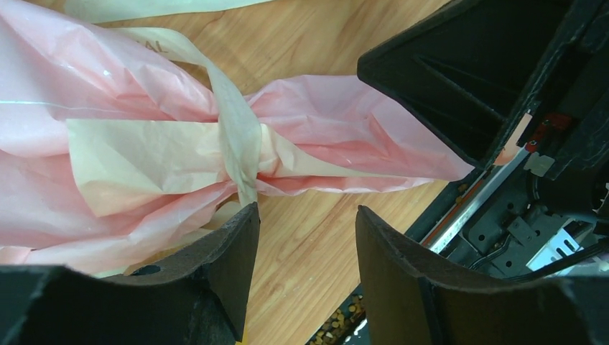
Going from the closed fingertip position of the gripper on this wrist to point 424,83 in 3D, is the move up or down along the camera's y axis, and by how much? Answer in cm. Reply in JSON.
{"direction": "up", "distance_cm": 5.7}

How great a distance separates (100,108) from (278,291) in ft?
0.67

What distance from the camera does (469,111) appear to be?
0.408ft

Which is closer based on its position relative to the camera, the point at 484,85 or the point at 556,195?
the point at 484,85

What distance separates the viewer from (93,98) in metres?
0.20

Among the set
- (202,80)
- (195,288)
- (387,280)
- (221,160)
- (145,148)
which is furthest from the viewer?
(202,80)

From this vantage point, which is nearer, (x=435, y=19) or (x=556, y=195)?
(x=435, y=19)

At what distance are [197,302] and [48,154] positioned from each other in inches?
7.58

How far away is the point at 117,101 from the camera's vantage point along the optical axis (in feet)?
0.69

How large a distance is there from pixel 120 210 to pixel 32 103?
0.256 feet

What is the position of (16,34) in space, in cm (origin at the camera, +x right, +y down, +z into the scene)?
(-17.3, -8.4, 18.2)

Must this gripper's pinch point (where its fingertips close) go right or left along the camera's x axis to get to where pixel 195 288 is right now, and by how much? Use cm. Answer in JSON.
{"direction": "left", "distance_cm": 2.2}

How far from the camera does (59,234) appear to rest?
19.9cm

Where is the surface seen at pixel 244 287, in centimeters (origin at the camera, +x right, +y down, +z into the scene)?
(-2.4, 4.0, 11.2)

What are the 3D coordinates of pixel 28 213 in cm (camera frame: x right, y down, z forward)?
(-18.1, 2.4, 19.8)

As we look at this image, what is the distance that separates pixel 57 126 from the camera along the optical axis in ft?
0.59

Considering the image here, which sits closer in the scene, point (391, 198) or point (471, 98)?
point (471, 98)

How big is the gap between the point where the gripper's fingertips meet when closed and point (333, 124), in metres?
0.09

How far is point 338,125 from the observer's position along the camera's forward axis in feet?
0.73

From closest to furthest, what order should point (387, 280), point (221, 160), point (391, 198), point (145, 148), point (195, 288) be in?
point (195, 288) < point (387, 280) < point (145, 148) < point (221, 160) < point (391, 198)

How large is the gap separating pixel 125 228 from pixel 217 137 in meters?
0.08

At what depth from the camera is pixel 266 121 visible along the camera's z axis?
0.22 m

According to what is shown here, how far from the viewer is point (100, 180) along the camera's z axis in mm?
175

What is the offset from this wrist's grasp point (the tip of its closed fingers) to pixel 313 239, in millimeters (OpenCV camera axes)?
(5, 41, 134)

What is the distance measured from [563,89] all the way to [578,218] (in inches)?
9.16

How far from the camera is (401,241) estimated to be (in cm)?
10.0

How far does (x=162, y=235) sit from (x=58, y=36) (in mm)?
137
